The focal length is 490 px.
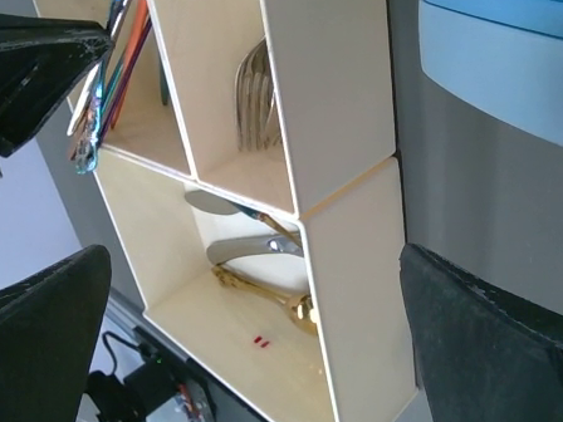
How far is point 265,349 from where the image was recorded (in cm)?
36.3

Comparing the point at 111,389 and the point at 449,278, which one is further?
the point at 111,389

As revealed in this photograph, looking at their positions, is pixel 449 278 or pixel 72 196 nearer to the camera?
pixel 449 278

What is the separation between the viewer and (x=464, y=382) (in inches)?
4.19

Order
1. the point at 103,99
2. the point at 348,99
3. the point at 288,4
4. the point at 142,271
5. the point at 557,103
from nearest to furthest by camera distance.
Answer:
the point at 557,103, the point at 288,4, the point at 348,99, the point at 103,99, the point at 142,271

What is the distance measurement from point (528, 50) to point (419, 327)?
0.07m

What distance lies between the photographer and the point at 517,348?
8.4 cm

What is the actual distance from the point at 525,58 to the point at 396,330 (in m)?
0.21

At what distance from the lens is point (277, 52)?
0.557ft

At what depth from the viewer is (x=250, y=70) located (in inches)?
9.57

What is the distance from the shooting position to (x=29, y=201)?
824 millimetres

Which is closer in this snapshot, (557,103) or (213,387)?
(557,103)

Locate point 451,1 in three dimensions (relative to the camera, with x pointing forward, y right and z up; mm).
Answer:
(108, 38, 46)

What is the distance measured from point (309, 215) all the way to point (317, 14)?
7.8cm

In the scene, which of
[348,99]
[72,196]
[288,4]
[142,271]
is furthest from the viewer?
[72,196]

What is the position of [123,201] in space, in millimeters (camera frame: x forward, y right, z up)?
(384, -124, 8)

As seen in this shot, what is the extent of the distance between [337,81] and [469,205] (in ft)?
0.28

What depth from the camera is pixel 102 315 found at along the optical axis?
0.468 feet

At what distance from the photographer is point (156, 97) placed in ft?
1.19

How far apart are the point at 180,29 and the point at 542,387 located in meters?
0.20

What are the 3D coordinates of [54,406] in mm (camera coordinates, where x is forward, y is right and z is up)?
(110, -51, -44)

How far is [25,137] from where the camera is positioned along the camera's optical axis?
0.26m

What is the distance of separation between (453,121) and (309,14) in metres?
0.08
